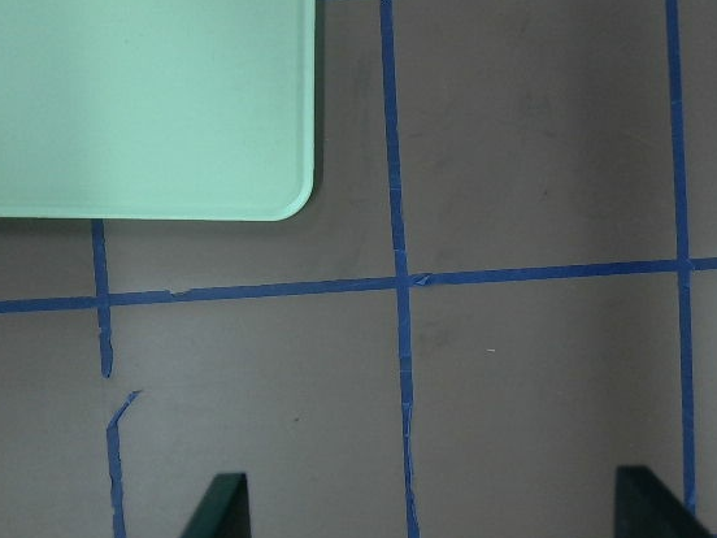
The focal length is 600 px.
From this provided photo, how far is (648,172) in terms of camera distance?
1.615 ft

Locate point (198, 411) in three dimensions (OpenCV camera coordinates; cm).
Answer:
(-13.3, 11.8, 50.5)

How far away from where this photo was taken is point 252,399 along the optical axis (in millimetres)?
505

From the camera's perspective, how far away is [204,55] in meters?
0.487

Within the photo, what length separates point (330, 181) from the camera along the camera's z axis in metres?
0.494

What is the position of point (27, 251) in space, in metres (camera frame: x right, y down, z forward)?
(-0.267, -0.014, 0.498)

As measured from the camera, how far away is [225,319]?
0.501 meters

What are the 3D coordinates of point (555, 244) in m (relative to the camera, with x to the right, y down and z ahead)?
(0.164, -0.020, 0.496)

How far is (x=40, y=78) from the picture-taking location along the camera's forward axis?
48.7cm

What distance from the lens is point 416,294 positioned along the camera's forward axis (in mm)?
499

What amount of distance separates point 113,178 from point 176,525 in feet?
0.956

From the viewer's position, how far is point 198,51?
19.16 inches

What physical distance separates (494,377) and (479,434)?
0.050 m

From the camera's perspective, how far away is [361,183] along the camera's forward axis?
1.621 feet

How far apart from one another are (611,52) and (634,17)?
0.034 meters

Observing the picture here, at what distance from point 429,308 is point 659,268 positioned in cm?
19.6

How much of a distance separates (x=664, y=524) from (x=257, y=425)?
16.61 inches

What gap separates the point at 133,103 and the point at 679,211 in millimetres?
456
